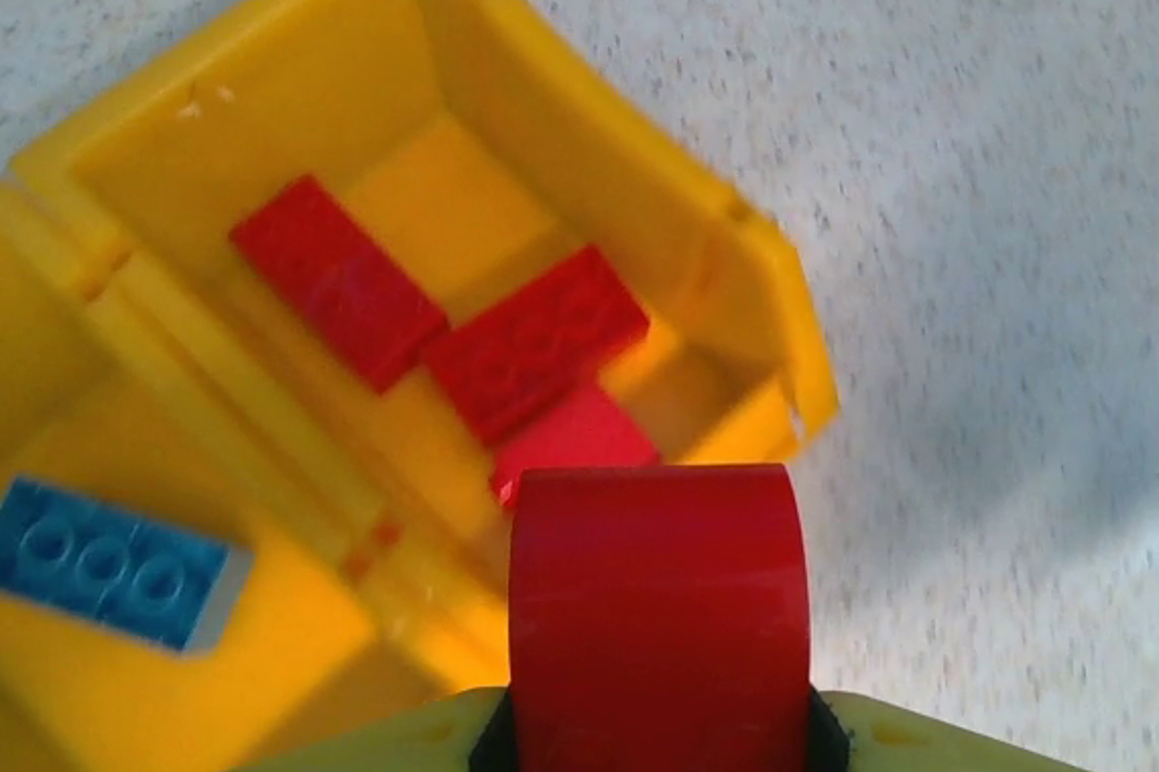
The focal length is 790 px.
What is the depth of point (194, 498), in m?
0.241
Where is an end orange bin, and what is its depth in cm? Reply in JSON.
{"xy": [611, 137], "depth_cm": 19.8}
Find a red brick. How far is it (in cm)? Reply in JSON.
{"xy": [655, 645], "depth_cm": 8.3}
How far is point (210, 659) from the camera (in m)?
0.233
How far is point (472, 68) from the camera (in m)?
0.228
